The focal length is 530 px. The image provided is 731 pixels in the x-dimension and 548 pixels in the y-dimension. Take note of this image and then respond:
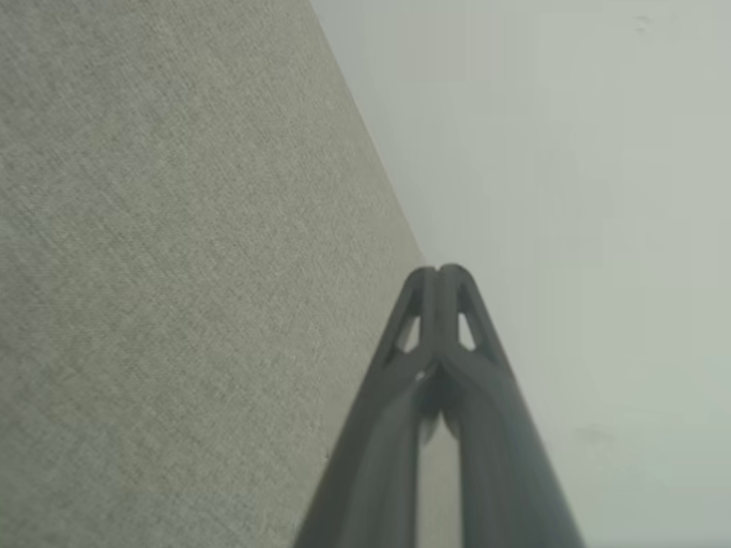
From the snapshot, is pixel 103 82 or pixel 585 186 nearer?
pixel 103 82

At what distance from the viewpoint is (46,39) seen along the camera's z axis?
17.7cm

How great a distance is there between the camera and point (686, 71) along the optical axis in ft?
1.620

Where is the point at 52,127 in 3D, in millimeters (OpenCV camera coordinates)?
(-94, -45, 175)

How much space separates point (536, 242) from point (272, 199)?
48.6 centimetres

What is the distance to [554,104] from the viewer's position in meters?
0.553

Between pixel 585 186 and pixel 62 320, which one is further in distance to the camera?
pixel 585 186

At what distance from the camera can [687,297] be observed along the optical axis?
2.219 ft

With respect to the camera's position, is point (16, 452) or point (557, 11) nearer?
point (16, 452)

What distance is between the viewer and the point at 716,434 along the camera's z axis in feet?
2.774

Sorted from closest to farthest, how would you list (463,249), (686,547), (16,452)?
(16,452), (463,249), (686,547)

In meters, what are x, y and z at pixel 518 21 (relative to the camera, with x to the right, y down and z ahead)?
(0.155, -0.260, 0.509)

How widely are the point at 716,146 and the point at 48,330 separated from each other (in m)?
0.631

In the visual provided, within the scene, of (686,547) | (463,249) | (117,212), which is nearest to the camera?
(117,212)

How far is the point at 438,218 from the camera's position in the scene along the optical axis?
2.259 feet

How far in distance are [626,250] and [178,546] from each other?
0.622 m

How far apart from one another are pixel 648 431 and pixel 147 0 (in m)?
0.965

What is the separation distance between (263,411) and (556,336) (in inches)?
24.92

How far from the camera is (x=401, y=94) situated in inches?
23.31

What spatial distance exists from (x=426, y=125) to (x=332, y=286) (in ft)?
1.182

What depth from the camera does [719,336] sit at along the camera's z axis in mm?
708

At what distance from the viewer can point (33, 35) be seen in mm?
173

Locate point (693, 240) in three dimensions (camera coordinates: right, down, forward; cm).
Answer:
(42.1, -4.3, 61.9)
